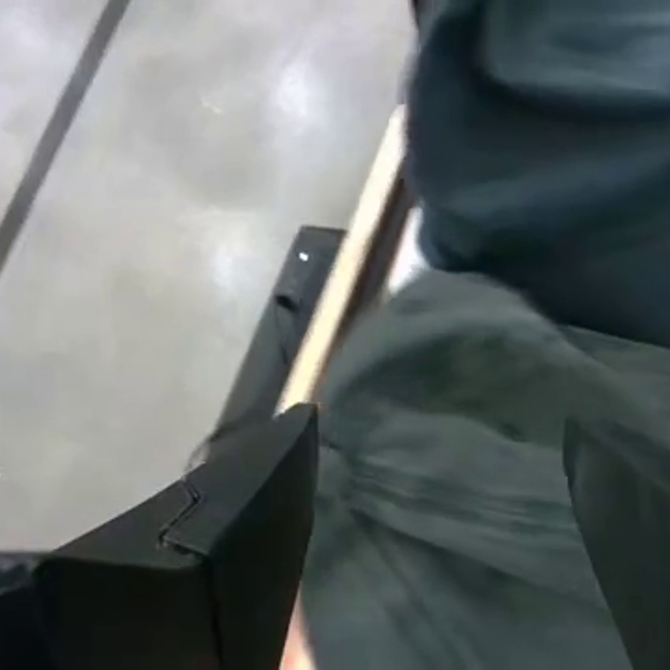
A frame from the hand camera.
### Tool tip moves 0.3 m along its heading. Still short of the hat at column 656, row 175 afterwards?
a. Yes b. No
b. No

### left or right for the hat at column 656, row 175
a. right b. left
a. right

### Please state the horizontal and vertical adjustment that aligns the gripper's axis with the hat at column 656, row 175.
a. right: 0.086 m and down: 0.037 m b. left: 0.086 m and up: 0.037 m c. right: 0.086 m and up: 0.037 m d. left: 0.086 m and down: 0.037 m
c. right: 0.086 m and up: 0.037 m

